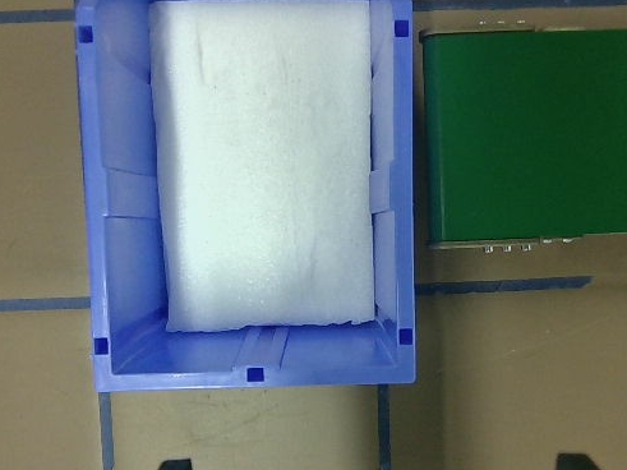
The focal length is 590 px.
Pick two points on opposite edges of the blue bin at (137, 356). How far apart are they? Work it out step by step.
Real span ~ 20.2 cm
Edge pixels: (84, 171), (411, 168)
Span in pixels = sqrt((411 - 84)**2 + (171 - 168)**2) = 327 px
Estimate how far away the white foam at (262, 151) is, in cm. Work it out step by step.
Real span ~ 25.4 cm
Edge pixels: (258, 0), (267, 323)
Span in pixels = sqrt((267 - 258)**2 + (323 - 0)**2) = 323 px
Distance = focal length * real span / span in pixels = 590 * 25.4 / 323 = 46.4 cm
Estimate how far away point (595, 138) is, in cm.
43.6
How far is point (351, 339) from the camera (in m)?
0.452
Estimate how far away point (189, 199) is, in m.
0.468
